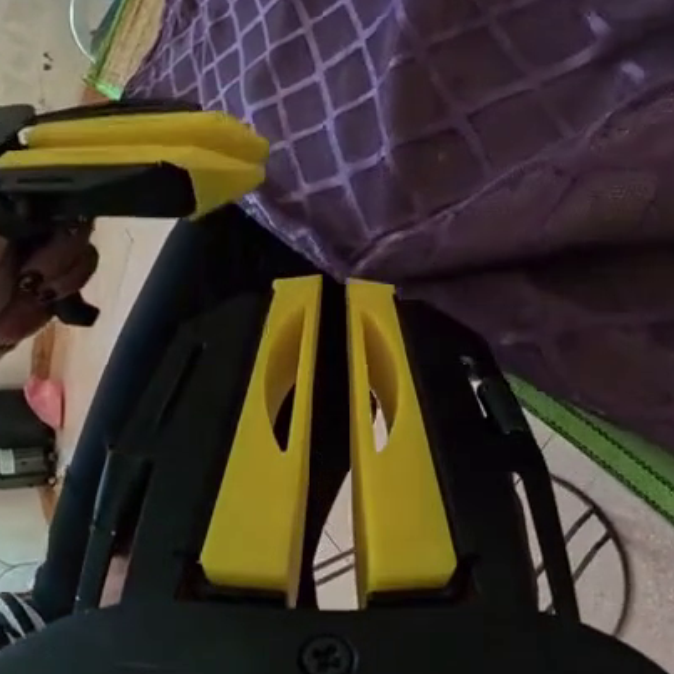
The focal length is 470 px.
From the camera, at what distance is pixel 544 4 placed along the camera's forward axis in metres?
0.161

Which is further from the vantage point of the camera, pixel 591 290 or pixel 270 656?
pixel 591 290

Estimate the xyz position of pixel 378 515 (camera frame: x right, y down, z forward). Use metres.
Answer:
(0.007, 0.028, 0.070)

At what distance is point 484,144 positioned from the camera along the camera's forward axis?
18.7 cm

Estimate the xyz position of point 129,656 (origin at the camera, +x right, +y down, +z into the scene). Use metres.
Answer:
(-0.024, 0.039, 0.046)

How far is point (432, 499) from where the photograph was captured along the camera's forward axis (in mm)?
72

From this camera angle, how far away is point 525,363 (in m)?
0.170

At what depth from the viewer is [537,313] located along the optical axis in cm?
16.7

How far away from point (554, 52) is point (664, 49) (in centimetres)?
4.7

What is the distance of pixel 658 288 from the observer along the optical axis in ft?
0.461

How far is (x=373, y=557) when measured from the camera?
6.5 cm

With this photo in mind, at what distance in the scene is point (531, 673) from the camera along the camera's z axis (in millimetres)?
46

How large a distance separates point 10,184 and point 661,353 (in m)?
0.234

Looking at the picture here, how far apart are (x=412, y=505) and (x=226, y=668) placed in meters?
0.037

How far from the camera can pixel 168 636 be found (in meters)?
0.048

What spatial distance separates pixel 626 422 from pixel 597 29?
0.500 feet

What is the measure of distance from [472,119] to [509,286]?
7.7cm

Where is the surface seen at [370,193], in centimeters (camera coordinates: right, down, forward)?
(1.7, -7.1, 22.4)

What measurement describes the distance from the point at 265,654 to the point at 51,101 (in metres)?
3.744
